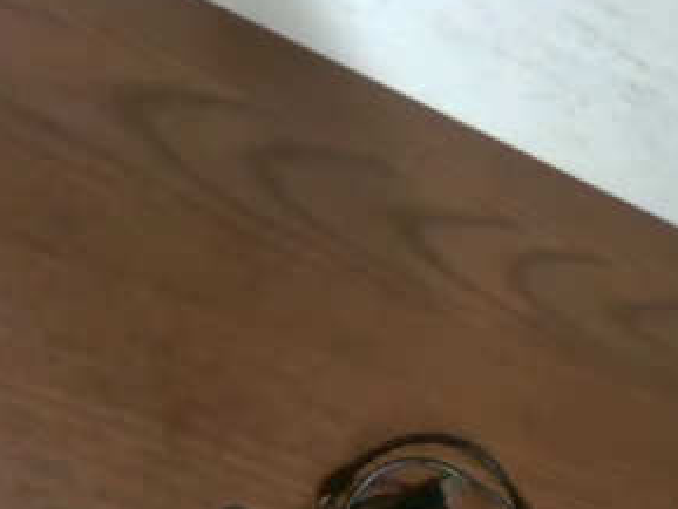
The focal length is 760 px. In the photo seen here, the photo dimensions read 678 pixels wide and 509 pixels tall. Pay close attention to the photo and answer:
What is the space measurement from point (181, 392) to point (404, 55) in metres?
0.278

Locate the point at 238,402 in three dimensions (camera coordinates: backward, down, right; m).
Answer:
(-0.471, 0.088, -0.058)

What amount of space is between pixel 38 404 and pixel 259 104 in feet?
0.776

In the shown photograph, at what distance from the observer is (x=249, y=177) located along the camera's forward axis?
52.4 cm

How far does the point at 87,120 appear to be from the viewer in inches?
19.75

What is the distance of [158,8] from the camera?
1.788 feet

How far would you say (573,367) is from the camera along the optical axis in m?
0.559

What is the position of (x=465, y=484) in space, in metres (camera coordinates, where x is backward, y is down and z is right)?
(-0.499, 0.154, 0.085)

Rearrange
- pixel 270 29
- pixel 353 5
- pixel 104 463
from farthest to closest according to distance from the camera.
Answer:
pixel 270 29 > pixel 353 5 > pixel 104 463

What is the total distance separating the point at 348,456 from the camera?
0.481 m

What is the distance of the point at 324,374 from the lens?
494 mm

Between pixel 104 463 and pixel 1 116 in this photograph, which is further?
pixel 1 116

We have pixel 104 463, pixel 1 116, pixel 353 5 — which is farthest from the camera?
pixel 353 5

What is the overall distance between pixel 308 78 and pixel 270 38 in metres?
0.038

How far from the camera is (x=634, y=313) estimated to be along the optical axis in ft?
1.962

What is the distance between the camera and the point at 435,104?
59.3 cm

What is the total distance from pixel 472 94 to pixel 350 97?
0.091m

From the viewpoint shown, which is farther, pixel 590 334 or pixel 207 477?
pixel 590 334

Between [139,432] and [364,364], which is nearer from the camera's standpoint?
[139,432]

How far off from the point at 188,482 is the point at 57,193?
0.183 metres

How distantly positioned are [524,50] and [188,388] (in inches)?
12.15

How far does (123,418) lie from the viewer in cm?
44.8

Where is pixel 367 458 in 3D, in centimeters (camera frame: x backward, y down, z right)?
(-48.4, 12.9, 1.9)
